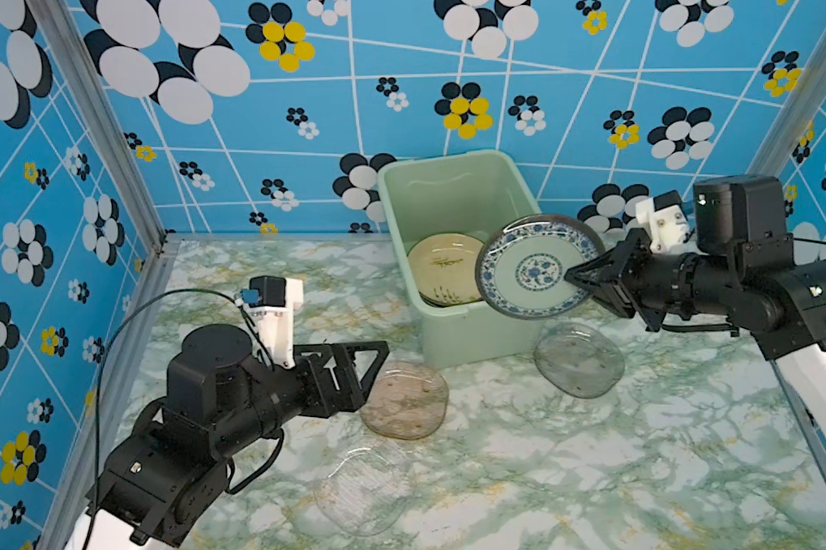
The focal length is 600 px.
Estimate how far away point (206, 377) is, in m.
0.47
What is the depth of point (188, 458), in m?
0.48
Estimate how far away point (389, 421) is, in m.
0.97
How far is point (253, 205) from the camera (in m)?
1.22
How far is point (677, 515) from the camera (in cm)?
87.5
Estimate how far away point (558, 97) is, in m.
1.03
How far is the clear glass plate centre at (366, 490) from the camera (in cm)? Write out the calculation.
Opposite edges: (336, 521), (397, 460)
Actual span ≈ 12.4 cm
Apparent span = √((397 - 336)² + (521 - 460)²) = 86 px
Depth = focal length × actual span / apparent span = 600 × 12.4 / 86 = 86.5 cm
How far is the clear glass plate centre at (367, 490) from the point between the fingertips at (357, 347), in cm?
32.8
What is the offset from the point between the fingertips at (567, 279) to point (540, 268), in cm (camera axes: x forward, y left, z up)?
1.8, 2.8, 1.3
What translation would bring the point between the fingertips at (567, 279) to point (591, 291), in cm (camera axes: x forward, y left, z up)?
-5.7, -0.9, -1.4
